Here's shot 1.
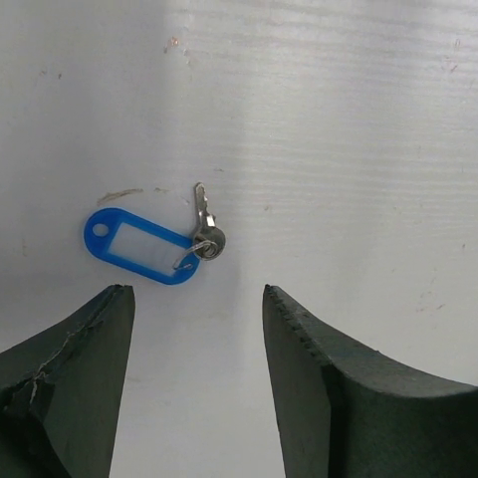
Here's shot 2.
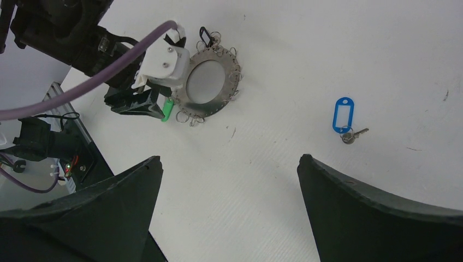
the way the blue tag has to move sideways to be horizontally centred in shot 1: right.
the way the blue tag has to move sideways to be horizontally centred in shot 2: left.
